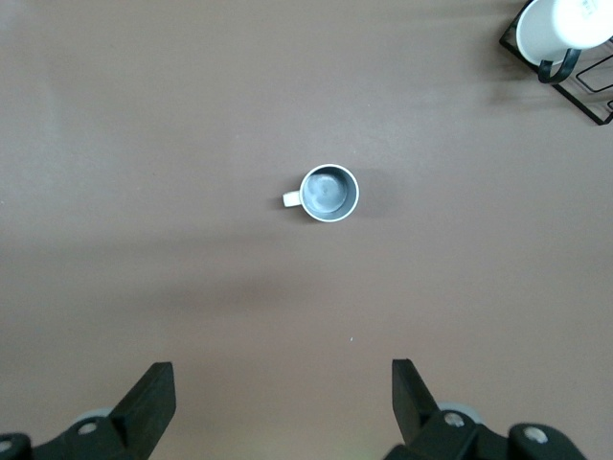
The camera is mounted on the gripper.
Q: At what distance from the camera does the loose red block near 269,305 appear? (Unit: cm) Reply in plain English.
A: This photo doesn't show any loose red block.
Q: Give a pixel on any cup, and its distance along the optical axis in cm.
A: 328,193, 61.0 centimetres
